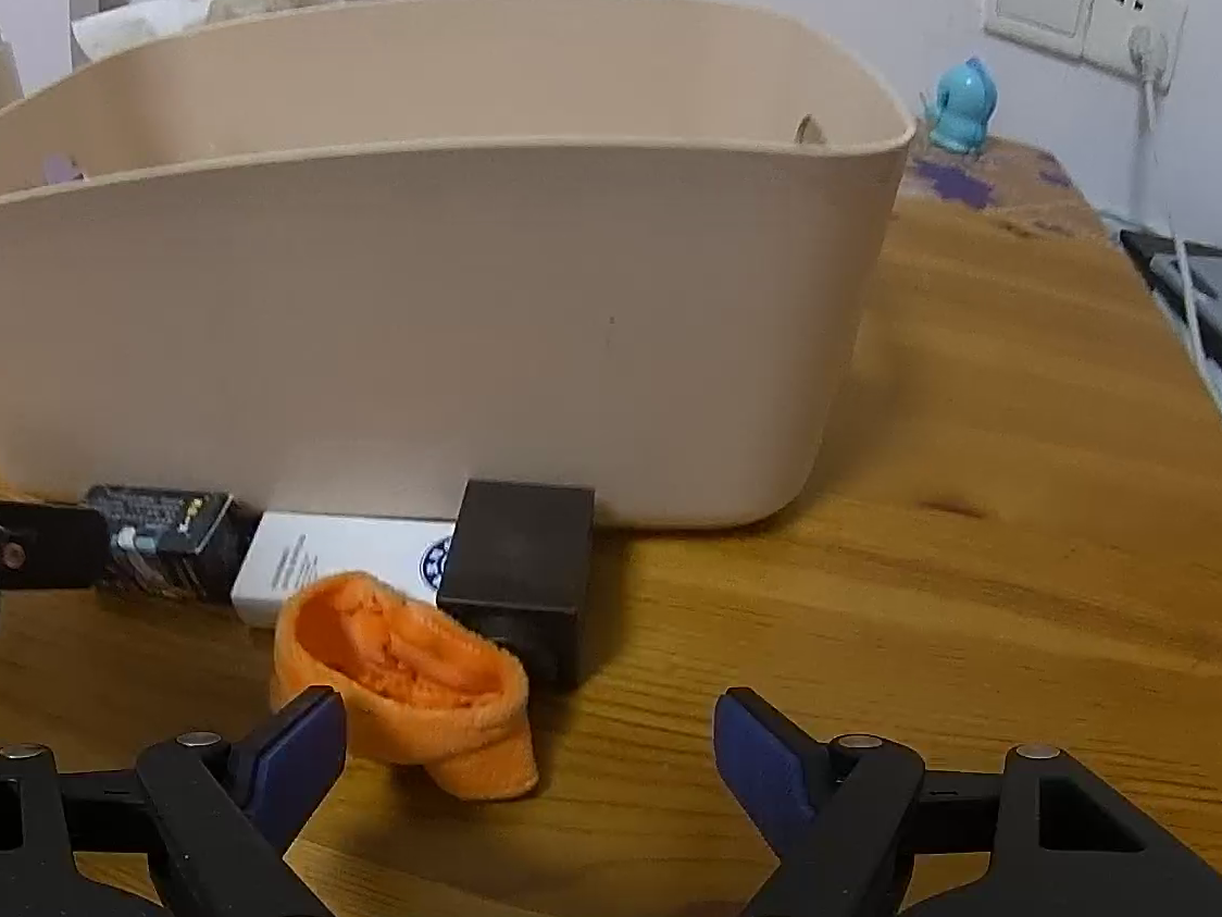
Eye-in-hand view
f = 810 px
Input: 2.3 inches wide hole, the black box near (x=521, y=579) pass or not
Write 1 for yes and 0 for no.
Output: 1
Input: Which is more close to camera, the wall socket near (x=1146, y=46) or the black box near (x=521, y=579)?
Output: The black box
Input: Can you tell me whether the orange cloth near (x=407, y=688) or the blue figurine near (x=961, y=111) is closer to the camera?
Output: The orange cloth
